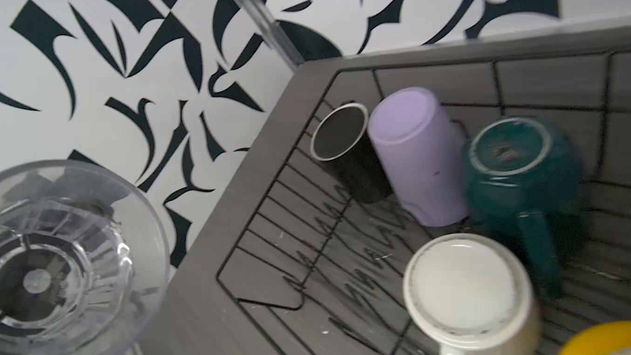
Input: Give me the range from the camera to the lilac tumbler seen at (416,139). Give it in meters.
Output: About 0.266 metres
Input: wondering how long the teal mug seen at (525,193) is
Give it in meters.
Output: About 0.121 metres
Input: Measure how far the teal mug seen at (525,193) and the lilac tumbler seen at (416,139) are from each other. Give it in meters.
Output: About 0.084 metres
